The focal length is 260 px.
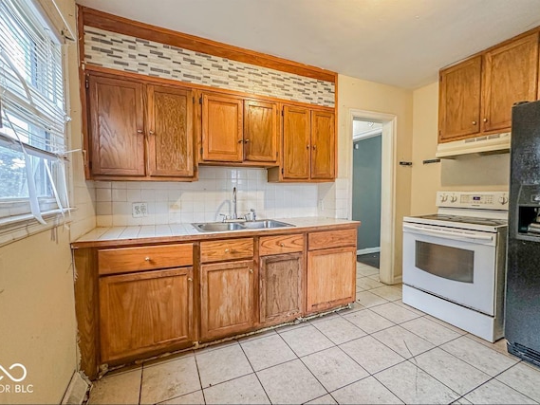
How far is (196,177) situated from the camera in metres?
2.17

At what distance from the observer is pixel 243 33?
2082mm

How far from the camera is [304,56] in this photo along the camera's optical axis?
246 cm

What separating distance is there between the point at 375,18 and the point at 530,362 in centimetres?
264

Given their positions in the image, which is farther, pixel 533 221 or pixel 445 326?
pixel 445 326

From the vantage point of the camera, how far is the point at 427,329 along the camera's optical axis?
2.20 meters

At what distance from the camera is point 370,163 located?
4636 mm

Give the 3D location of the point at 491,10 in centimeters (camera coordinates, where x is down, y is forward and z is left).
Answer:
(-134, 181, -154)

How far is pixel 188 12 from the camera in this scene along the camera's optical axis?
1.83 metres

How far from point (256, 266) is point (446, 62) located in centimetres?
268

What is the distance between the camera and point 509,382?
1588 millimetres

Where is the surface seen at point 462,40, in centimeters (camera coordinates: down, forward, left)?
(-136, 217, -161)

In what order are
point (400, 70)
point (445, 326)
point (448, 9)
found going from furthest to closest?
point (400, 70), point (445, 326), point (448, 9)

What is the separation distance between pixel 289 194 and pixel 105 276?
190 cm

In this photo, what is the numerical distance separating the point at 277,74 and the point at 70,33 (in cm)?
161

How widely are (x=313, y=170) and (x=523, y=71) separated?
1.82 metres

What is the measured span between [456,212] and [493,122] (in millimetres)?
917

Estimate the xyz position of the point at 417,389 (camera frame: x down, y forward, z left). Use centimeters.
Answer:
(111, 153, -87)

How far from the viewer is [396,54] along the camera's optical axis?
240 cm

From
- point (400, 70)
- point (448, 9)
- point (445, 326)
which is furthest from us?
point (400, 70)

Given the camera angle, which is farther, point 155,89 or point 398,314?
point 398,314

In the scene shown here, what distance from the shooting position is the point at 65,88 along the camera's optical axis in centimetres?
155

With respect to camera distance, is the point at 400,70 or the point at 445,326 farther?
the point at 400,70
